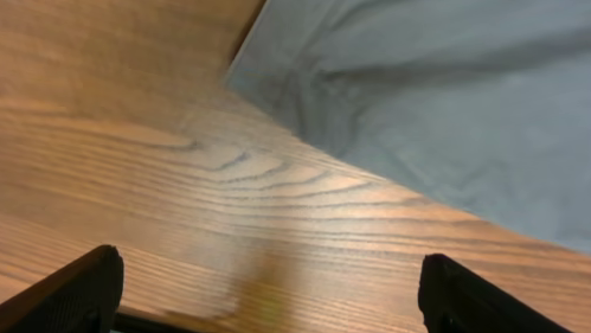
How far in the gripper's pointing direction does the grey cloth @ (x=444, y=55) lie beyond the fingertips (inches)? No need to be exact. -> I'd say 7 in.
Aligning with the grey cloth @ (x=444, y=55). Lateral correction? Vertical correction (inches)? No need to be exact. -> 4 in right and 0 in up in the gripper's own frame.
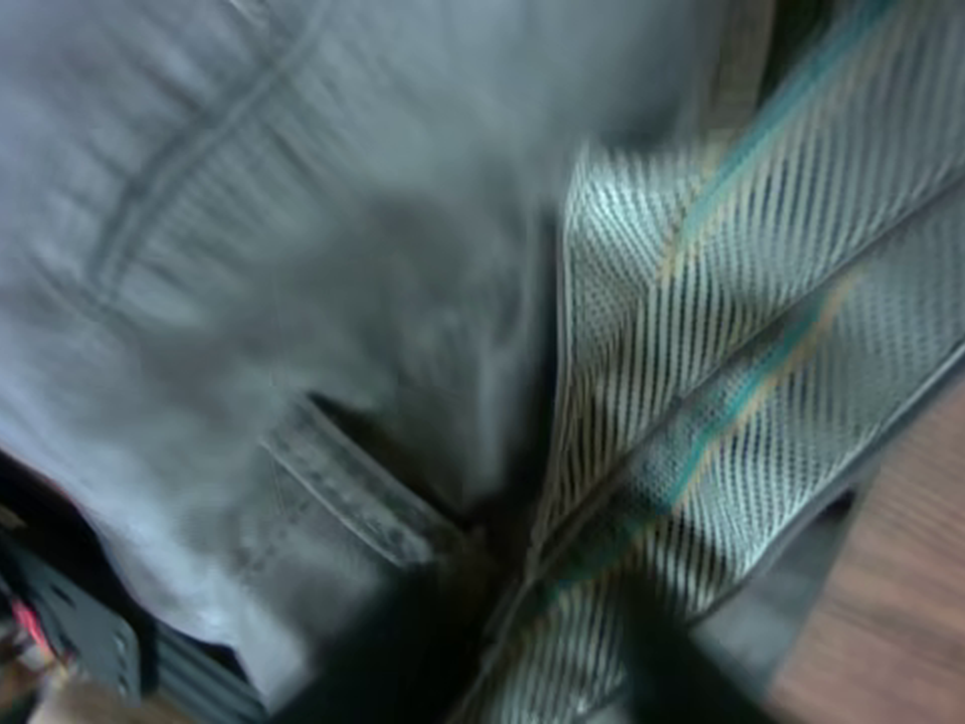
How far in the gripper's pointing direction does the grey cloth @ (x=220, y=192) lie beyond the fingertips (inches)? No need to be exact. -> I'd say 2 in.
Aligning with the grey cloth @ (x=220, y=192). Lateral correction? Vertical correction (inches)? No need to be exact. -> 2 in left and 2 in up in the gripper's own frame.
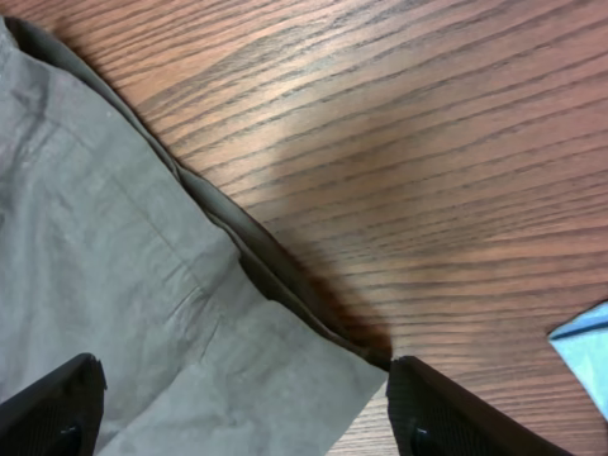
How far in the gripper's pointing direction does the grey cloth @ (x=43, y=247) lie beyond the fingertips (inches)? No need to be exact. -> I'd say 6 in.
